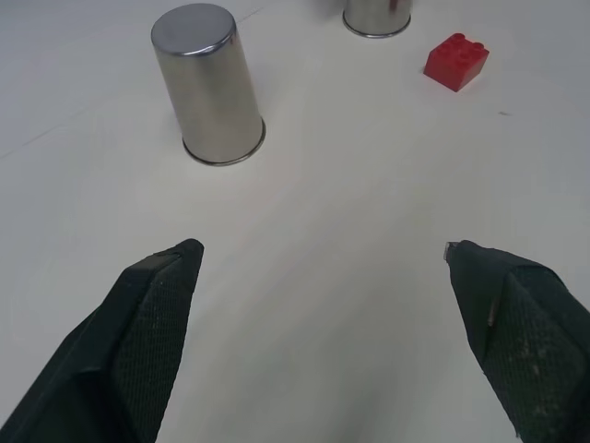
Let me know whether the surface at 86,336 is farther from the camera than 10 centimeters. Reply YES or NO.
NO.
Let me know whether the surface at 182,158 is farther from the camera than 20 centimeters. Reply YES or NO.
YES.
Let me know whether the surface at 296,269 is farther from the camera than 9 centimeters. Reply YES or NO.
YES.
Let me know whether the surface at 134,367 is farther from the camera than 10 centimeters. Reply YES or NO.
NO.
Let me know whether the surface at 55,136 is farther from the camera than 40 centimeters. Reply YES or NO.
NO.
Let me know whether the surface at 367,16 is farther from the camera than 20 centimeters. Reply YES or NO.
YES.
